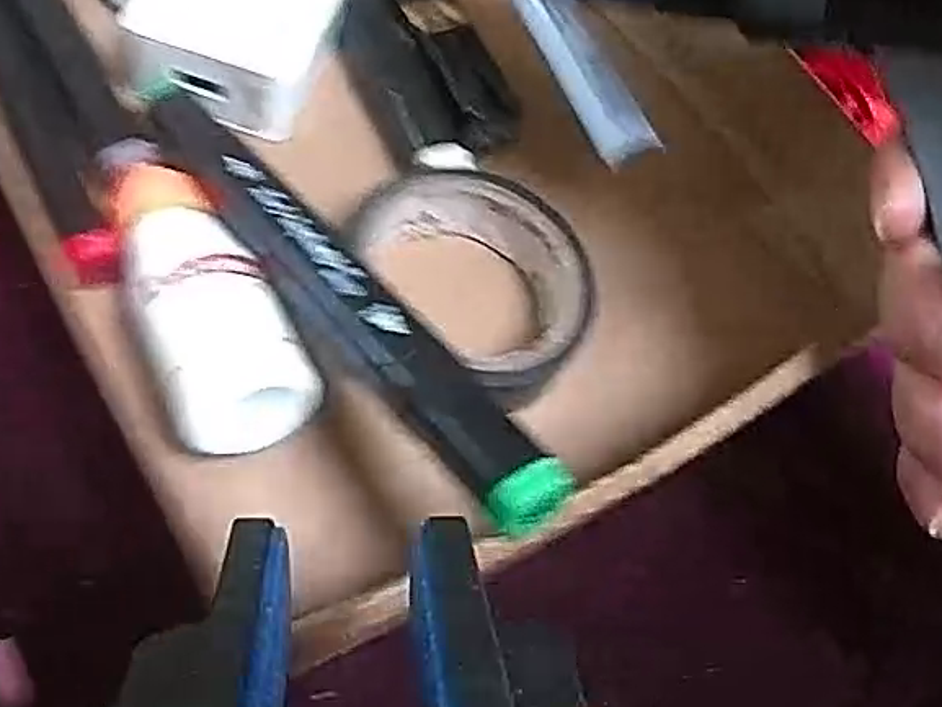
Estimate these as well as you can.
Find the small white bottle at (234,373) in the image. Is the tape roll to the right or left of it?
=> right
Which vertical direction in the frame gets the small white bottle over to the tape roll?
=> up
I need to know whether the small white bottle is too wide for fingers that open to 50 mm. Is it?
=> no
